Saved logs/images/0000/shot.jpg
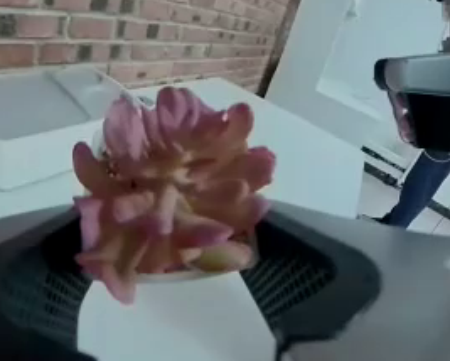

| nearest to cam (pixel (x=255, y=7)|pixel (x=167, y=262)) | pixel (x=167, y=262) |
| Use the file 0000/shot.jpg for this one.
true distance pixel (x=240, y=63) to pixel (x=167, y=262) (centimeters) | 113.5 |
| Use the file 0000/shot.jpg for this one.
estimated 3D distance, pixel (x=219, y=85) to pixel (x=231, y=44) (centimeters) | 19.2 |
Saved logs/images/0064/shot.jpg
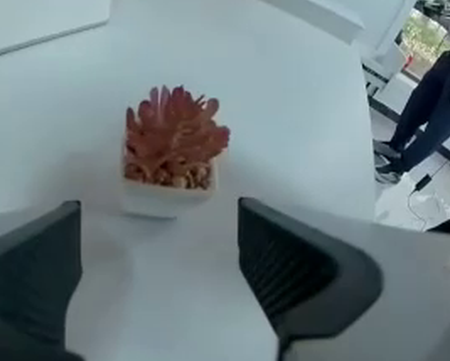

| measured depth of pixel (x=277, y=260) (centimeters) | 8.9 |
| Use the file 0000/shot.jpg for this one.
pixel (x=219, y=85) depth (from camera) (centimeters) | 90.1 |
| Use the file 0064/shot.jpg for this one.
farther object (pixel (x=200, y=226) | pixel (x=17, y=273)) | pixel (x=200, y=226) |
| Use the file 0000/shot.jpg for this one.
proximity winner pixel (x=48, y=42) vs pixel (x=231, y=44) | pixel (x=48, y=42) |
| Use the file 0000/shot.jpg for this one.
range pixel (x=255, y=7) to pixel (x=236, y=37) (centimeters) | 16.8 |
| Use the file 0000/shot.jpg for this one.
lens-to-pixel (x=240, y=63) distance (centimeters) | 107.3 |
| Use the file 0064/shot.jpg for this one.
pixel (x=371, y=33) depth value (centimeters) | 199.0 |
